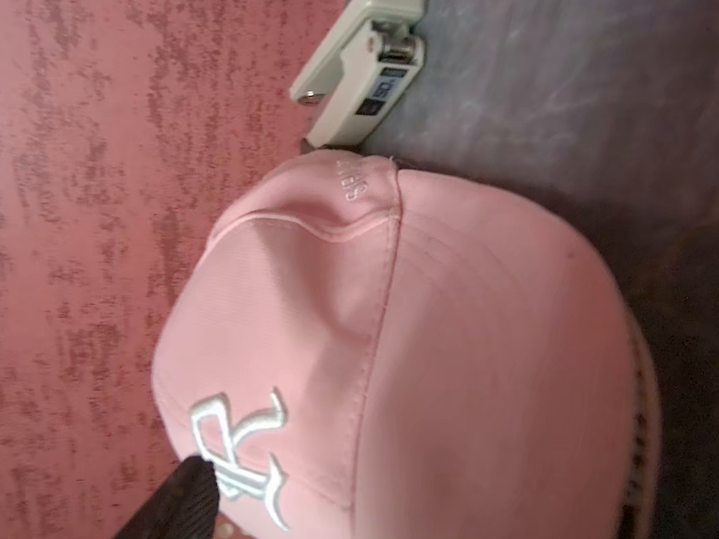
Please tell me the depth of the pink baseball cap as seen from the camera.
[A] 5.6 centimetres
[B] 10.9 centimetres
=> B
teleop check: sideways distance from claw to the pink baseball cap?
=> 0.5 centimetres right.
